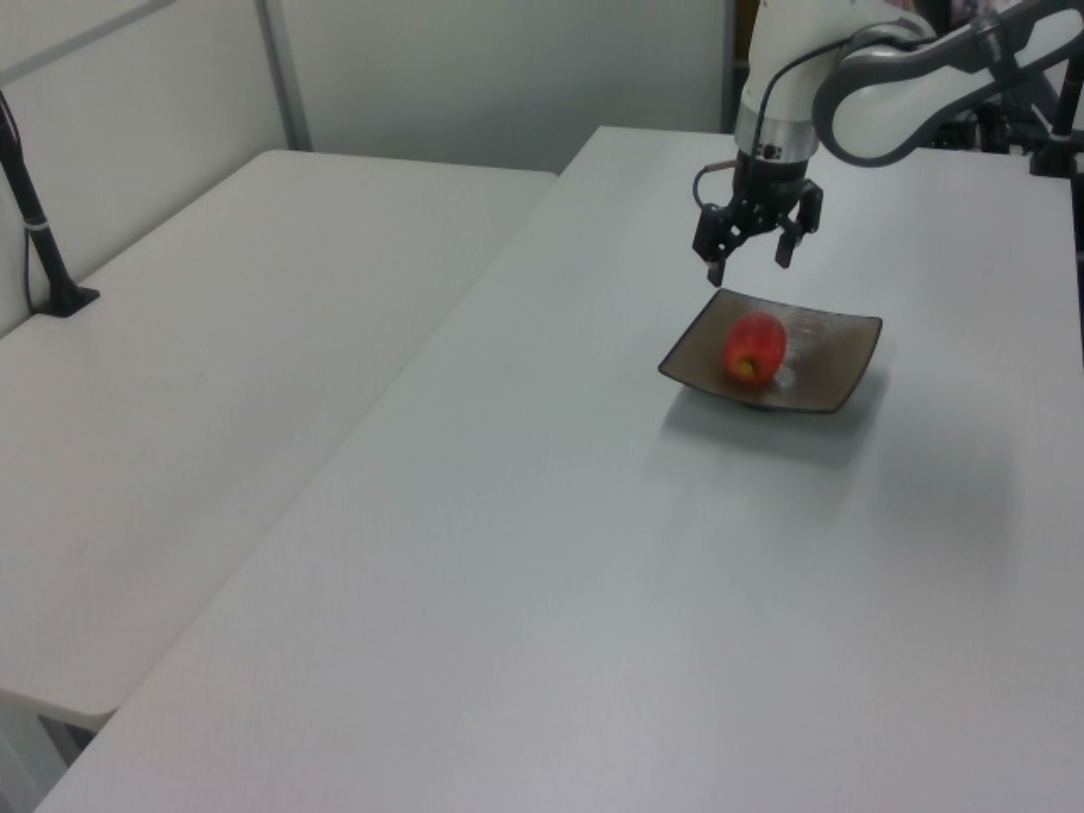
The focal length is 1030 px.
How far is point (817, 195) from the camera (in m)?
1.145
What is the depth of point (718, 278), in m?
1.173
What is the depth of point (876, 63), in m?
0.896
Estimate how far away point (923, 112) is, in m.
0.890
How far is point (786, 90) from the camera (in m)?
1.001
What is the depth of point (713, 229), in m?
1.115
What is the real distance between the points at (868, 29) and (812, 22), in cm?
5.4
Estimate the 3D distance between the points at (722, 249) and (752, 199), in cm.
7.1
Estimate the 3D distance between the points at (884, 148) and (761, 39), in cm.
17.0
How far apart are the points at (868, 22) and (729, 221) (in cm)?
26.1
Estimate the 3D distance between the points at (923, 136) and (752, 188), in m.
0.212
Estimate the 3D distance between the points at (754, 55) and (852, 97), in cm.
14.2
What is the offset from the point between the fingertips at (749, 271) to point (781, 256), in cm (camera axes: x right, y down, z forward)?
3.9, -1.9, 0.7
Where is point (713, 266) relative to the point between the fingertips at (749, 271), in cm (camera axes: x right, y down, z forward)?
-4.8, 0.0, -4.1
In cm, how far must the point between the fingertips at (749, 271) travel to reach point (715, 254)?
7.3
